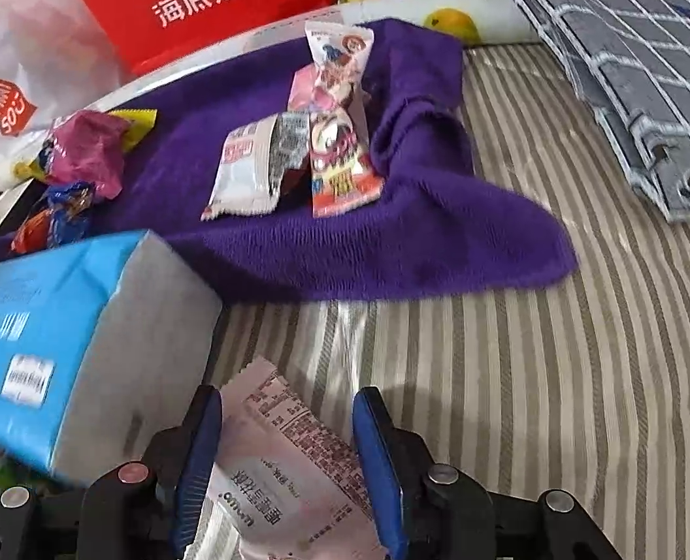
I want the one farther from the camera, point (389, 222) or point (48, 73).
point (48, 73)
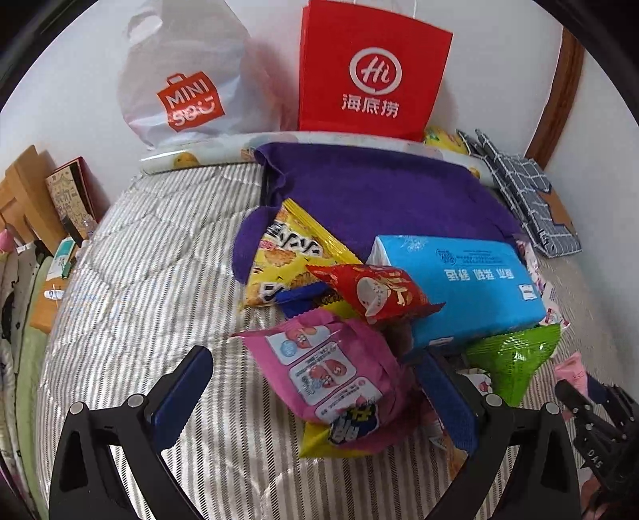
I want the one farther from the camera, point (276, 360) or point (396, 251).
point (396, 251)
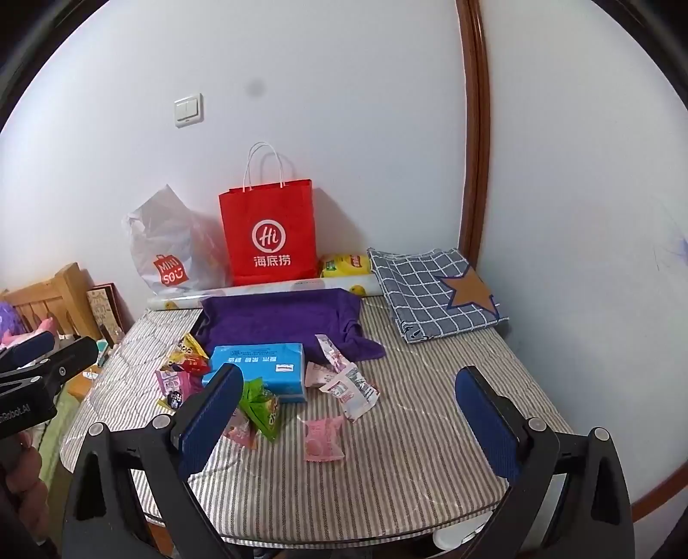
I want the one farther from the camera, point (383, 413) or point (359, 274).
point (359, 274)
